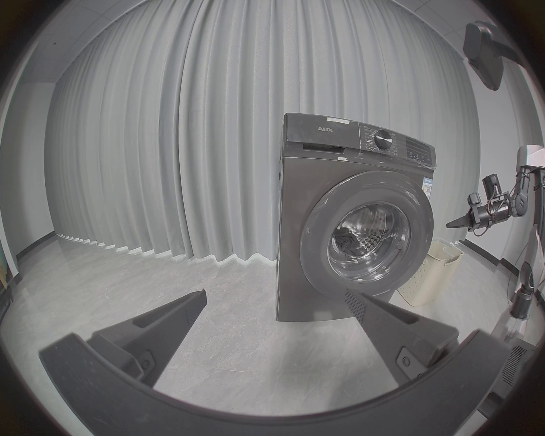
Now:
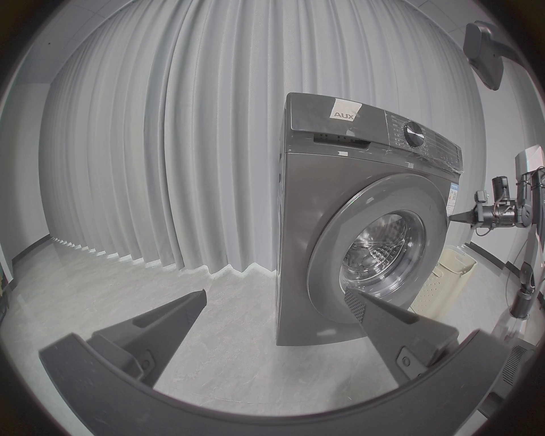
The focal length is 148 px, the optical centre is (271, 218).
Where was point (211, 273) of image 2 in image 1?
[218, 261]
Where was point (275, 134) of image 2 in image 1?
[276, 138]
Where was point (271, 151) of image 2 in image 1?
[273, 153]
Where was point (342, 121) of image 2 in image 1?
[323, 134]
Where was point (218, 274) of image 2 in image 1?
[224, 263]
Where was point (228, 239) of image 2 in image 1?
[234, 231]
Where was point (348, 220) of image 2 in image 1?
[330, 206]
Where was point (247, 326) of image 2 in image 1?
[251, 305]
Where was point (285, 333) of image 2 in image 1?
[284, 310]
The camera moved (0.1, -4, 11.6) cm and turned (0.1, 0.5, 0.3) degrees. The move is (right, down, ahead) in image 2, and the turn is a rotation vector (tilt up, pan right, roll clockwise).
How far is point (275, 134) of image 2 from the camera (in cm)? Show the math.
Same point in image 1: (276, 138)
Lens distortion: too large to triangulate
Estimated depth ≈ 69.9 cm
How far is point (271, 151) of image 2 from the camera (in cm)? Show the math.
Same point in image 1: (273, 153)
Lens distortion: small
Without the rotation = (273, 153) rotated by (-0.1, -0.5, -0.3) degrees = (271, 153)
Disparity in y = 153 - 151 = 2 px, too small to triangulate
Estimated depth ≈ 72.2 cm
